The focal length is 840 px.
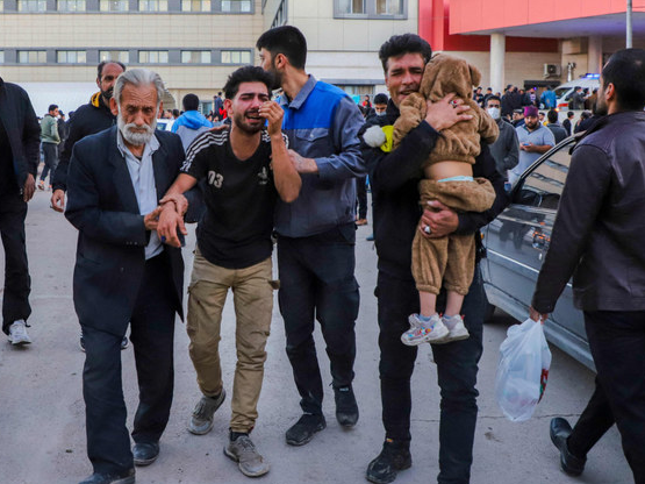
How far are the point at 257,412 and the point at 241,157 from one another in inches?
54.9

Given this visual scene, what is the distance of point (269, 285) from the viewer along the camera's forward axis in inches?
172

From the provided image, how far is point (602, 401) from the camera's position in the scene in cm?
380

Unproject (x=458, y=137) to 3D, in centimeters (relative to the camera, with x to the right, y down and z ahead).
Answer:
(56, -43, 342)

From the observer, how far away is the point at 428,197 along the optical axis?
3490 mm

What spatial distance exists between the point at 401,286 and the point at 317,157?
3.37ft

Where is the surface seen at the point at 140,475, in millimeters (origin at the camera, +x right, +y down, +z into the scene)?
(-879, 1123, 4040)

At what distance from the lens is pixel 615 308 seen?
3.26 metres

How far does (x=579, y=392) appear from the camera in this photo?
5.22 metres

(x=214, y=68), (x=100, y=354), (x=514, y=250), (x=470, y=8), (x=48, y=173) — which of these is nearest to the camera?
(x=100, y=354)

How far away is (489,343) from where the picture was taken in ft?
21.0

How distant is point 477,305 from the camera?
366 cm

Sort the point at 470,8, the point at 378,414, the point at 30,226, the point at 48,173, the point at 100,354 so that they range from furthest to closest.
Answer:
the point at 470,8 → the point at 48,173 → the point at 30,226 → the point at 378,414 → the point at 100,354

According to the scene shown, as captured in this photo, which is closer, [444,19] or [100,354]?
[100,354]

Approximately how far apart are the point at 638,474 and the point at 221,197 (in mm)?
2272

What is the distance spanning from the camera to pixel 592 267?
3359 millimetres

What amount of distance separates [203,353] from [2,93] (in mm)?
3087

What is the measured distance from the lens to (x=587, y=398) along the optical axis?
5122 mm

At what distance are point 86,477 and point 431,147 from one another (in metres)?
2.27

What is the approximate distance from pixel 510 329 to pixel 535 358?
20 cm

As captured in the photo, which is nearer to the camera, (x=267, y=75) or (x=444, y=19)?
(x=267, y=75)

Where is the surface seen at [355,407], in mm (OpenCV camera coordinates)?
(183, 931, 4694)
